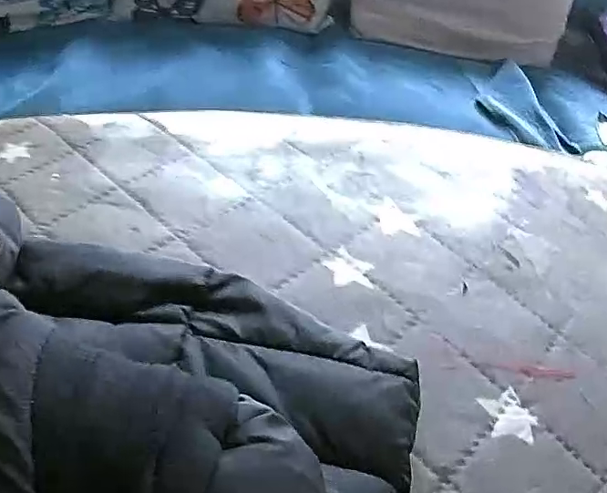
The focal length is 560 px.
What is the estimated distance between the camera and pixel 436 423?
19.9cm

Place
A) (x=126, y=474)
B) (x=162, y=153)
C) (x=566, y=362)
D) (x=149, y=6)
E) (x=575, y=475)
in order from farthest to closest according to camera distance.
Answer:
(x=149, y=6)
(x=162, y=153)
(x=566, y=362)
(x=575, y=475)
(x=126, y=474)

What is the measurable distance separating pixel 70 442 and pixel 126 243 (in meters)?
0.140

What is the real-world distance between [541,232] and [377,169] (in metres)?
0.102

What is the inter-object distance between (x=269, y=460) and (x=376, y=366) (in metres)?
0.072

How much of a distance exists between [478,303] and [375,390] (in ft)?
0.336

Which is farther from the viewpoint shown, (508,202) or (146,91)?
(146,91)

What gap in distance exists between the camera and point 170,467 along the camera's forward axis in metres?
0.124

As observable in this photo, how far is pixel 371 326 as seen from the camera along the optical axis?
233 mm

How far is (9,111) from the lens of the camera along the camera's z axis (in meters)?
0.968

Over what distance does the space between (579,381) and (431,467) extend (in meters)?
0.085

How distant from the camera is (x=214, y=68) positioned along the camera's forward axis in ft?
3.662

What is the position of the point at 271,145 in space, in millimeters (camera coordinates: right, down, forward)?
(-18, -61, 338)

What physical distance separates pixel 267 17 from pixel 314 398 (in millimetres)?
1313

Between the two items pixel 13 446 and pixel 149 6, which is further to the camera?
pixel 149 6

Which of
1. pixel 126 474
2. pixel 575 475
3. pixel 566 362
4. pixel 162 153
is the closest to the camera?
pixel 126 474

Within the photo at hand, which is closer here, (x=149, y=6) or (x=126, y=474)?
(x=126, y=474)

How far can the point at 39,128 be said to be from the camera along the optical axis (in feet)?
1.132

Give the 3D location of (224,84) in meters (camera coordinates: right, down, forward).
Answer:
(-0.142, -0.319, 1.064)

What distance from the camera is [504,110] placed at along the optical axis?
3.548 feet

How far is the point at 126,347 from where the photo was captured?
0.171m

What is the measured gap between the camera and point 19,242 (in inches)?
8.79

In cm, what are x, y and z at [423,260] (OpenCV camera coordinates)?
(5.9, 0.5, 27.5)
